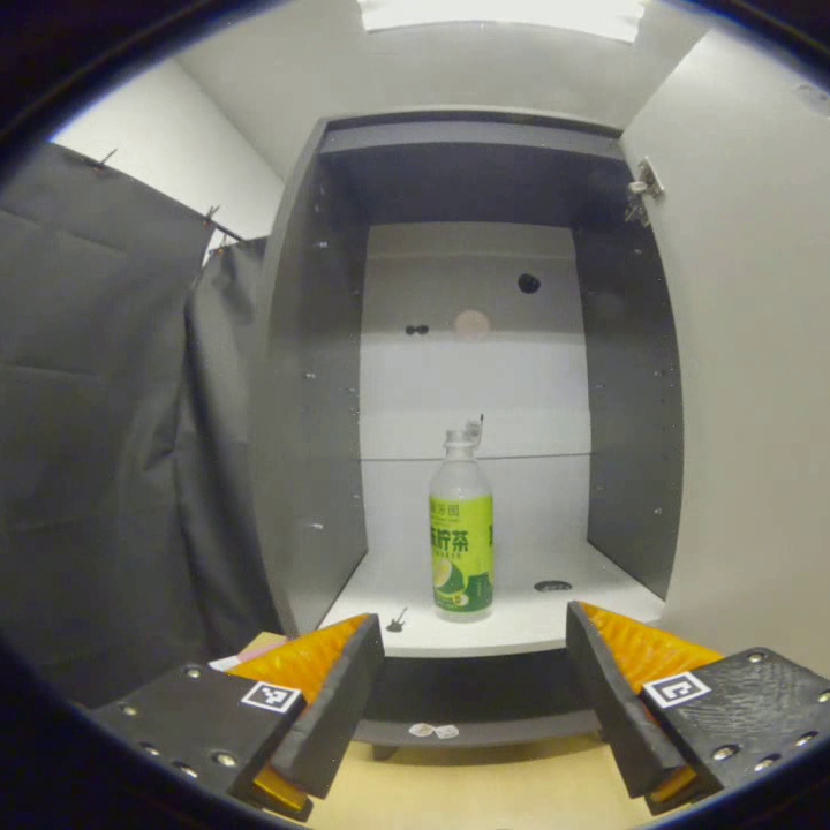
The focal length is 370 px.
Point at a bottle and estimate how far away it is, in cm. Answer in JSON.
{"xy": [460, 536], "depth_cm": 34.4}
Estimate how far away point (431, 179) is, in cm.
41.8
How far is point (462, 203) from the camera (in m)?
0.512
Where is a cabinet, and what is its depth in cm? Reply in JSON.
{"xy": [459, 380], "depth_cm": 59.0}
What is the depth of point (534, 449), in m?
0.590
